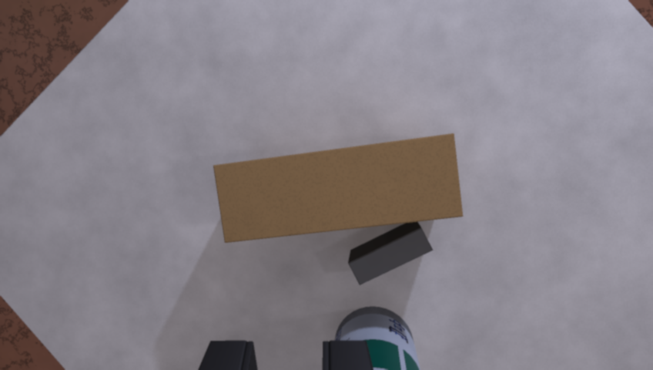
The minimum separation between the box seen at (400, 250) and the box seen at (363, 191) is 1 centimetre.
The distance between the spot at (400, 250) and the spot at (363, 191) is 6 centimetres.
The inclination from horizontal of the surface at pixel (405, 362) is 90 deg.
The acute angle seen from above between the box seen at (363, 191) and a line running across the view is 8 deg.
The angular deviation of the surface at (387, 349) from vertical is 0 deg.
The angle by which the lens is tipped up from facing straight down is 8 deg.
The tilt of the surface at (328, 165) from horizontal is 0 deg.
